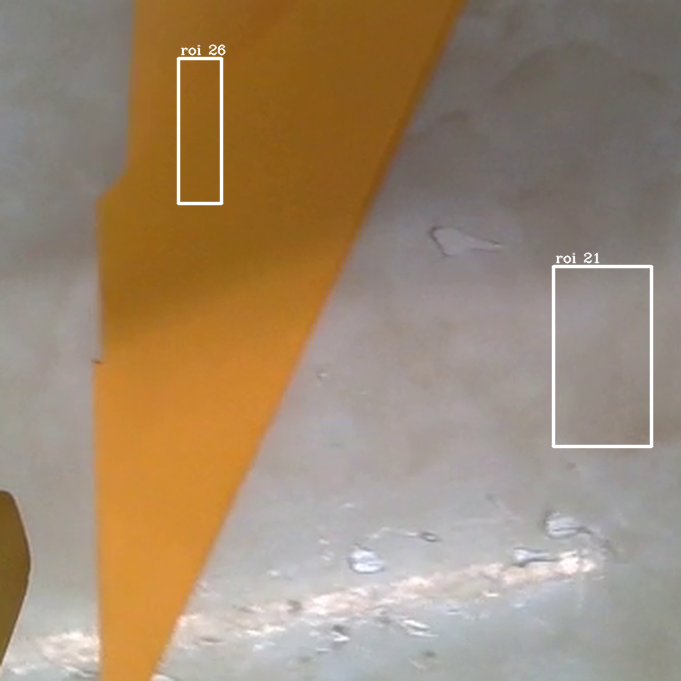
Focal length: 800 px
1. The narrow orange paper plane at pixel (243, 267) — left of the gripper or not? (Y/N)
Y
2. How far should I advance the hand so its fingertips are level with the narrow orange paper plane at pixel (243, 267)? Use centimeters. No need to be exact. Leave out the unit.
9
